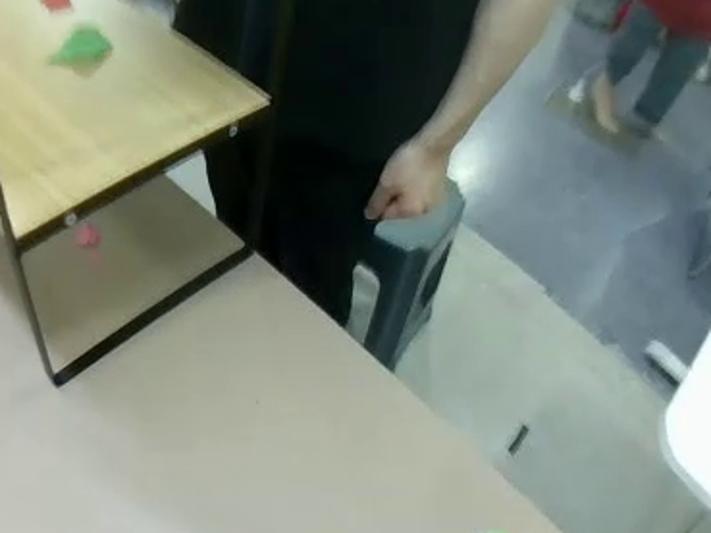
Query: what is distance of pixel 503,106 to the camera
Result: Approximately 223.2 centimetres.
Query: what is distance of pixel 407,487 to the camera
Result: Approximately 48.4 centimetres.
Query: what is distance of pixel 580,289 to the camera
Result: Approximately 180.6 centimetres.
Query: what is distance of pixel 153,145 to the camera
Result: Approximately 41.8 centimetres.
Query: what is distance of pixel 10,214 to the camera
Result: Approximately 36.1 centimetres.
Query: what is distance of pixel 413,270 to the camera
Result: Approximately 126.8 centimetres.
